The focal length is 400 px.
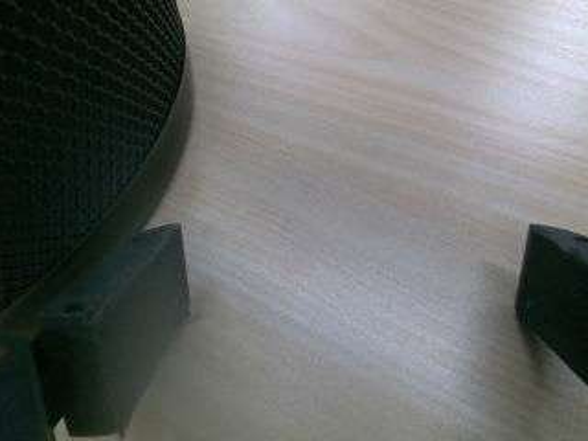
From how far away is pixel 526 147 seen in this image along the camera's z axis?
0.416ft

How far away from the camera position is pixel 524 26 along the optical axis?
15.3cm

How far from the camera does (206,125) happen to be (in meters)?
0.14

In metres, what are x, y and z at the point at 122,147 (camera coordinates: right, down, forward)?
(-0.045, -0.019, 0.108)

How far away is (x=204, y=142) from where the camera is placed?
134mm

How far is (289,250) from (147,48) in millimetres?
66

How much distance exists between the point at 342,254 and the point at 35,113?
7.9cm

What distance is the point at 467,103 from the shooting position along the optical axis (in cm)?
13.6

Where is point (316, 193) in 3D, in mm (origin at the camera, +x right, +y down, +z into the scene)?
(7, -8, 123)

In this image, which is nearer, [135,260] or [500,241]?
[135,260]

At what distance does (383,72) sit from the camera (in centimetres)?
14.5

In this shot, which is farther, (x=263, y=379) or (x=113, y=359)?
(x=263, y=379)

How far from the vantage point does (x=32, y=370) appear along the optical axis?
0.05 metres

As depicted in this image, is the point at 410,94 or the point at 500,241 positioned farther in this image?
the point at 410,94

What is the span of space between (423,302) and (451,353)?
0.047 feet

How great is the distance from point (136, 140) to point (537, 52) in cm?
14.6

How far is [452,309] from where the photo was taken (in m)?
0.10
